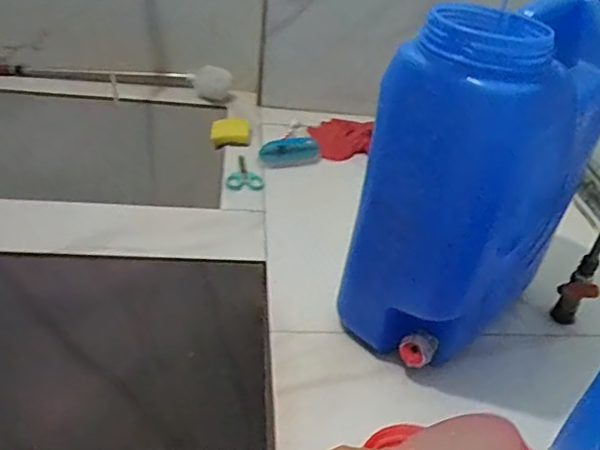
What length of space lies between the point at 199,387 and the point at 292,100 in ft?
2.282

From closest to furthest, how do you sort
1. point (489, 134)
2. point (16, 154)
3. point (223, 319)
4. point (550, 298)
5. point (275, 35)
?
point (489, 134) < point (550, 298) < point (223, 319) < point (275, 35) < point (16, 154)

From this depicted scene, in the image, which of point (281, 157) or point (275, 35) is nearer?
point (281, 157)

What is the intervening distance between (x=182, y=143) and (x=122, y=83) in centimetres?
18.5

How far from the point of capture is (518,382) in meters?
0.726

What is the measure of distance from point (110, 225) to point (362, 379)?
446mm

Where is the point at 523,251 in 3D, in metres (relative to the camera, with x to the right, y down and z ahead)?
(0.253, 0.030, 0.629)

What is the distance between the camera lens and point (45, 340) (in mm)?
945

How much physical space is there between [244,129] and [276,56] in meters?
0.272

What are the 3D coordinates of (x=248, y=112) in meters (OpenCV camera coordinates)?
(-0.116, -0.251, 1.240)

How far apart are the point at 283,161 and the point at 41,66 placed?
0.598m

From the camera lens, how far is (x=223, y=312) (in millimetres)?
920

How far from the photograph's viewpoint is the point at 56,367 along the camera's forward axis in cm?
99.0

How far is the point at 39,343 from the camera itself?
947 millimetres

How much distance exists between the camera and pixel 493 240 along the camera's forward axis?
1.866 ft

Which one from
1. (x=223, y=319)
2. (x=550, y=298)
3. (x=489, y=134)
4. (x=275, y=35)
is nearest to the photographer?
(x=489, y=134)

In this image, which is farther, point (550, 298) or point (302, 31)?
point (302, 31)

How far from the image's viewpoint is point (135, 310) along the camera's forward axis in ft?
2.967

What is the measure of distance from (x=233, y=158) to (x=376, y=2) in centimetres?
45.1

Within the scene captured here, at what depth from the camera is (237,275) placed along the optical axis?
848mm

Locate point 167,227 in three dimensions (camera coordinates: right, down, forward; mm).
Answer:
(-209, 5, 875)

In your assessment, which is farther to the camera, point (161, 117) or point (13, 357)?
point (161, 117)

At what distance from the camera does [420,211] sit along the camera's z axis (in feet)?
1.927
